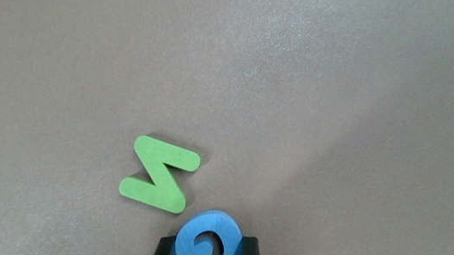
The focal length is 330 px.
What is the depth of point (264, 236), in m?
0.162
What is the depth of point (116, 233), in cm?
15.9
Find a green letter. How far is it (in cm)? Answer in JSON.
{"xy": [162, 193], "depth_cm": 15.3}
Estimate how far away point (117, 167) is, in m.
0.161
